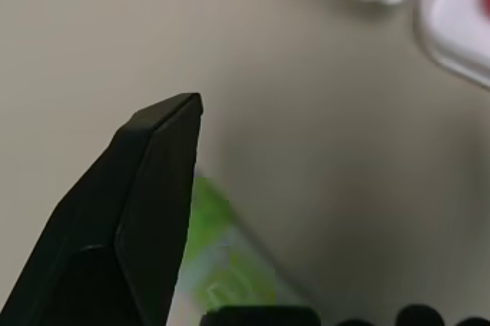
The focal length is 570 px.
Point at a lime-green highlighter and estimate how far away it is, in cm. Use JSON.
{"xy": [227, 272], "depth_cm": 17.0}
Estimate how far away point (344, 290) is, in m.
0.17
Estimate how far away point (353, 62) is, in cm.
18.4
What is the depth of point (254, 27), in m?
0.19
